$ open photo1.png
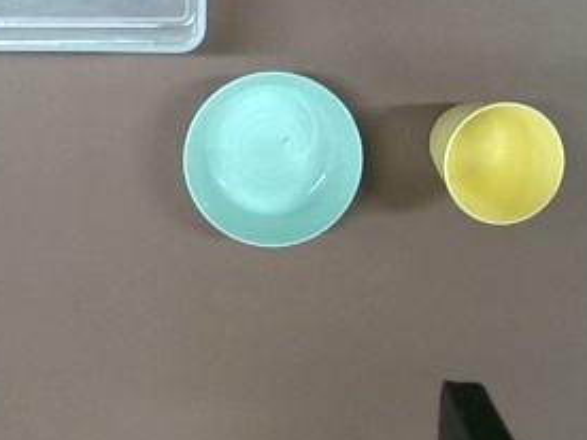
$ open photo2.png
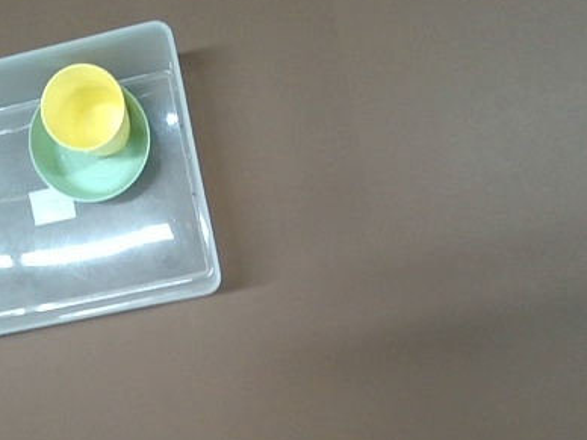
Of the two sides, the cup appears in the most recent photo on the left.
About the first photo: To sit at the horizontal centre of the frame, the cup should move left.
